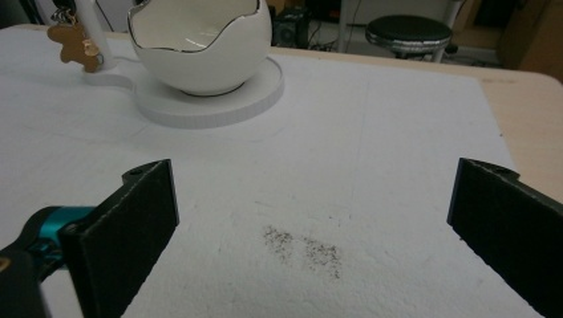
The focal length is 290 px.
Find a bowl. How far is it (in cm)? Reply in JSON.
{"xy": [202, 39], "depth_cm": 33.4}
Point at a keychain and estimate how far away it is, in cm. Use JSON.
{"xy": [81, 51], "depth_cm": 32.9}
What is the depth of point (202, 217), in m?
0.199
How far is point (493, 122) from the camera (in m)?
0.283
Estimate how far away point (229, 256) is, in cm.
17.6
